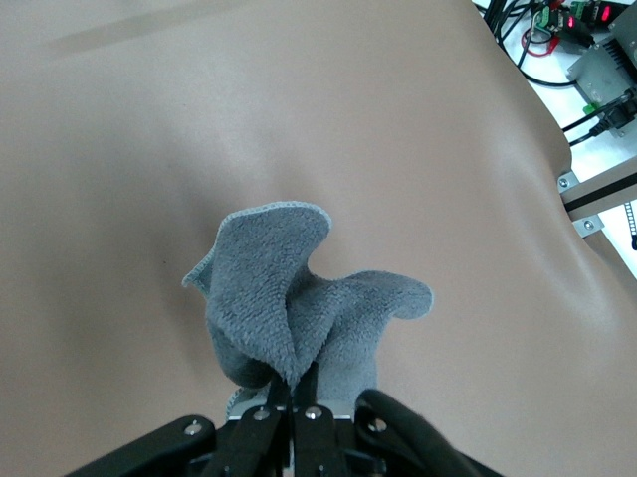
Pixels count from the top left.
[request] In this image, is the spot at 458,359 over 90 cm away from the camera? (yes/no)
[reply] no
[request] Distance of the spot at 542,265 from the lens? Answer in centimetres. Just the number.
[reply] 45.5
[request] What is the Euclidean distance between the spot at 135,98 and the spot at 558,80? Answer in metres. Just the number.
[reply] 0.562
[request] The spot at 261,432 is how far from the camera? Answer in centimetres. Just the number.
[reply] 10.7
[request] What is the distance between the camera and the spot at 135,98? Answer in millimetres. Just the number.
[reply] 461
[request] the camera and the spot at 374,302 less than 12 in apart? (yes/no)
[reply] yes
